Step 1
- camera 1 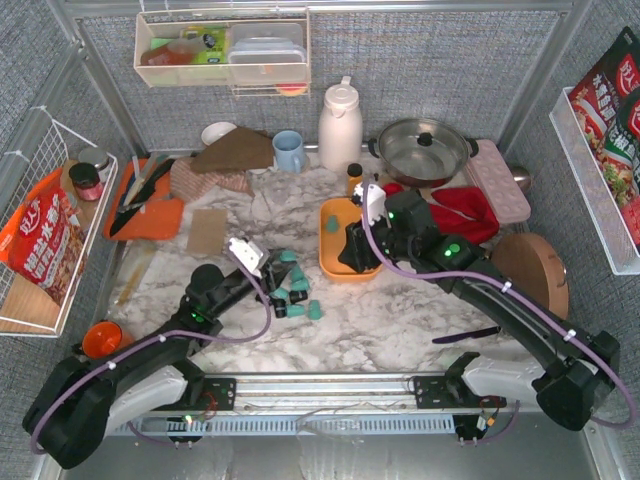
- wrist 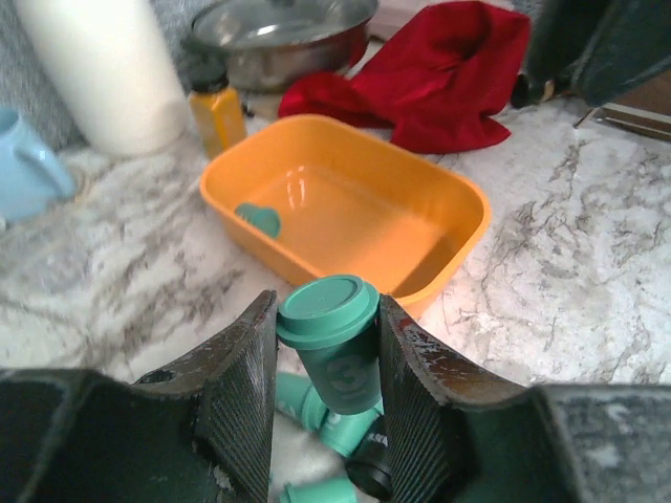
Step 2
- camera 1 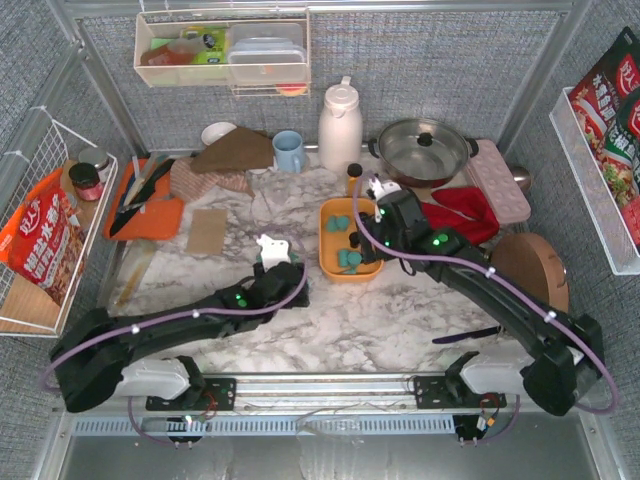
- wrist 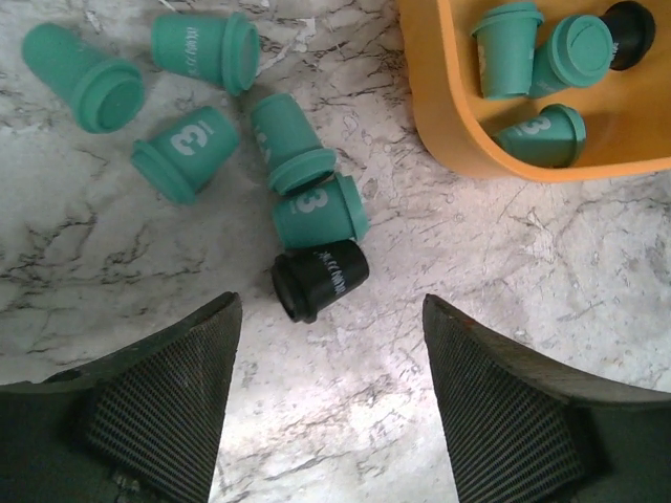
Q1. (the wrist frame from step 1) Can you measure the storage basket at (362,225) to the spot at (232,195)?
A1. I get 5.4 in.

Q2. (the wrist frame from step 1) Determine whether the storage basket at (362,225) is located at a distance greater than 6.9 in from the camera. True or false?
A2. true

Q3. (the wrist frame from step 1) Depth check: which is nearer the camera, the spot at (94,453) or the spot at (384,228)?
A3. The spot at (94,453) sits closer.

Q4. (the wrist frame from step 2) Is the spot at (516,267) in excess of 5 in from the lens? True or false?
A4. true

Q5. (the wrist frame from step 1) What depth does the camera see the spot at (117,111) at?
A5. Approximately 18.3 in.

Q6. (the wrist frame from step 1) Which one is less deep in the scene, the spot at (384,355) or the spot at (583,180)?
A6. The spot at (384,355) is in front.

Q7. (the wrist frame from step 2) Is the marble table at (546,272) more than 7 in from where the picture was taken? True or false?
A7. true

